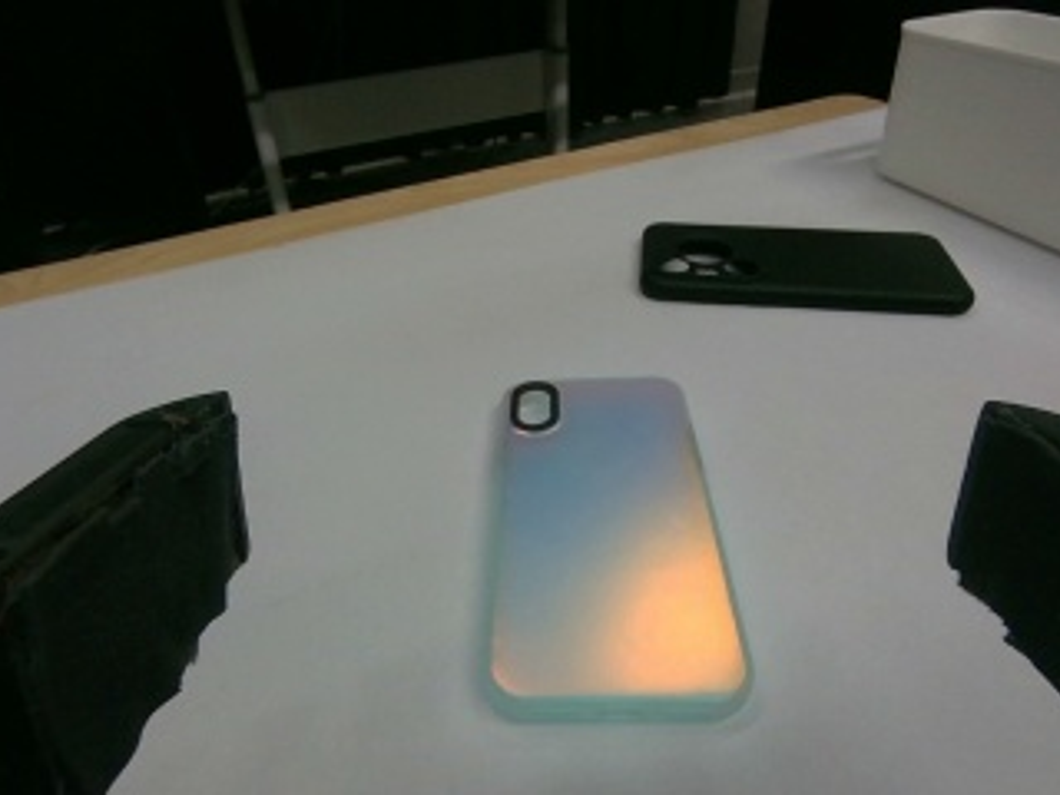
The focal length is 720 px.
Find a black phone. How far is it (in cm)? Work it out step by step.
Location: (766, 266)
Opposite edges: (640, 259), (961, 275)
Apparent span = √((961 - 640)² + (275 - 259)²) = 321 px
Real span ≈ 16.3 cm
Distance from the camera = focal length · real span / apparent span = 720 · 16.3 / 321 = 36.6 cm
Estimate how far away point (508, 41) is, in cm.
185.9
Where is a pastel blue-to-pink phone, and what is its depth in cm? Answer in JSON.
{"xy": [614, 647], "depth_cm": 21.1}
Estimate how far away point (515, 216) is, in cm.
45.9
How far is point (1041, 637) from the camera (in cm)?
7.8
